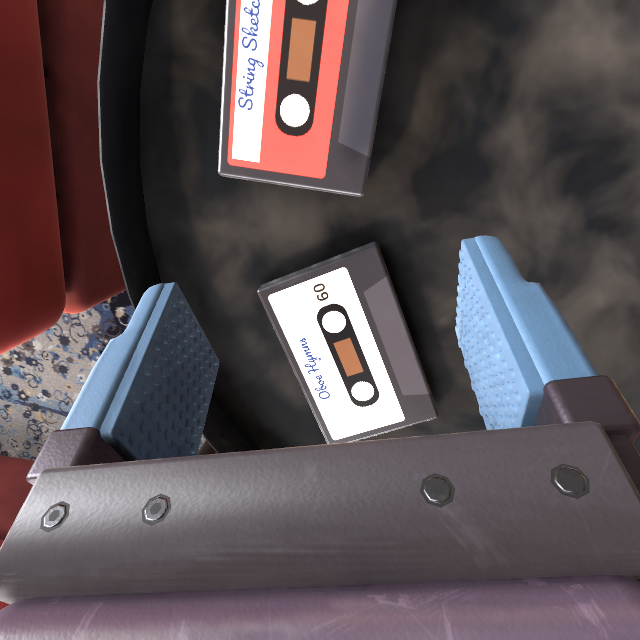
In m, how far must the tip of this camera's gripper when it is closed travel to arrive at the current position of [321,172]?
0.071

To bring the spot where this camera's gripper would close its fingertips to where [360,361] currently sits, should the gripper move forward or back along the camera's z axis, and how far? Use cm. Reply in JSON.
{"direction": "forward", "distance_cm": 8.1}

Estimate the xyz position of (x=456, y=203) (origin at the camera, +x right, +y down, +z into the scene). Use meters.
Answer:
(0.064, -0.055, 0.193)

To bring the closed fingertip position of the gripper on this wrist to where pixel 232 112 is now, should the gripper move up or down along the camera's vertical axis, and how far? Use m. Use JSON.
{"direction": "up", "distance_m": 0.081}

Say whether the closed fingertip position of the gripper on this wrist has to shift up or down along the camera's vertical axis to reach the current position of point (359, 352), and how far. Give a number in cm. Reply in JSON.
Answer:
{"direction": "down", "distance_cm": 2.0}

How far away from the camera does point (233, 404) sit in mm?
240

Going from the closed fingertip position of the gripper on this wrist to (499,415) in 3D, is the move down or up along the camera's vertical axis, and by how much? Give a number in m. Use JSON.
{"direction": "down", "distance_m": 0.026}

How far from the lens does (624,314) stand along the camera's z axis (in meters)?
0.204

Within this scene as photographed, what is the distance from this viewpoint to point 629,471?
6.3 centimetres

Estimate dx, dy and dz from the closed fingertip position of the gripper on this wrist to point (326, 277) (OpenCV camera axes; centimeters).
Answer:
(0.2, -1.7, 6.8)

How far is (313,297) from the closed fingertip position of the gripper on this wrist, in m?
0.072

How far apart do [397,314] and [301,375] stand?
0.060 m

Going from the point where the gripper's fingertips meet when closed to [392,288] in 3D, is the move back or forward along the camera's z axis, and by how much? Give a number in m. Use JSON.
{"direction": "forward", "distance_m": 0.068}

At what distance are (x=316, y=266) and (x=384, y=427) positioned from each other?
96 millimetres

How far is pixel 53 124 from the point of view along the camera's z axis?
33.4 centimetres

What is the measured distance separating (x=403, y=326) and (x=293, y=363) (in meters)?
0.060

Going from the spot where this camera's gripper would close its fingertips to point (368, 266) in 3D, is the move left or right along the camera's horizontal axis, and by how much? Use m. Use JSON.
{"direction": "right", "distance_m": 0.022}

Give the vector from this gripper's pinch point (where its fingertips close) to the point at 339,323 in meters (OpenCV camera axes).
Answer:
(0.009, 0.005, 0.075)

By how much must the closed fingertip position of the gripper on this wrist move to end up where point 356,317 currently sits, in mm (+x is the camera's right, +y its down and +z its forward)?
(17, 2, 73)

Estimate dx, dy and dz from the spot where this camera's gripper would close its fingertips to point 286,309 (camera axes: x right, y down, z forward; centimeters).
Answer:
(-1.8, -0.2, 7.5)
